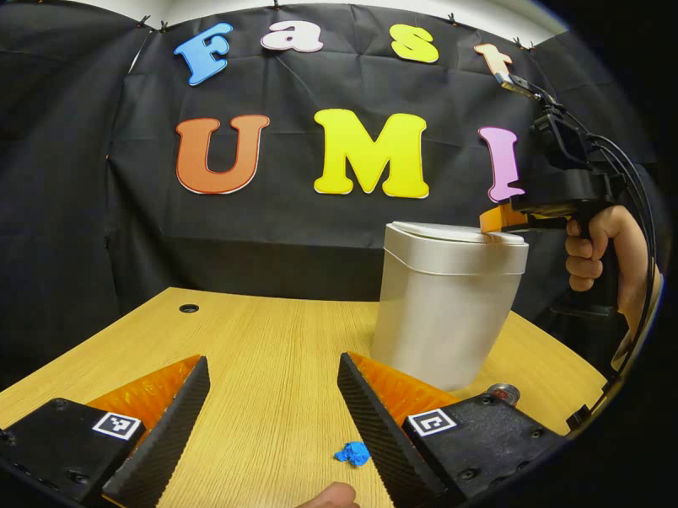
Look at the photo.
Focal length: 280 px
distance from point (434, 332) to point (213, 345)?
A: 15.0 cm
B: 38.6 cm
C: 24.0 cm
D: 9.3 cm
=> B
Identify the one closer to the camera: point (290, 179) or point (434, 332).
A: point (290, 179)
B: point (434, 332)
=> B
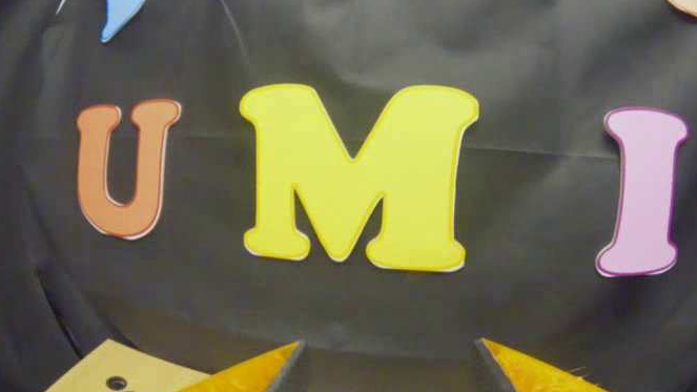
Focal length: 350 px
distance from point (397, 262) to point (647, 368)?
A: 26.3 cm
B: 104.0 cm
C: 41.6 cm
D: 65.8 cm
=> D
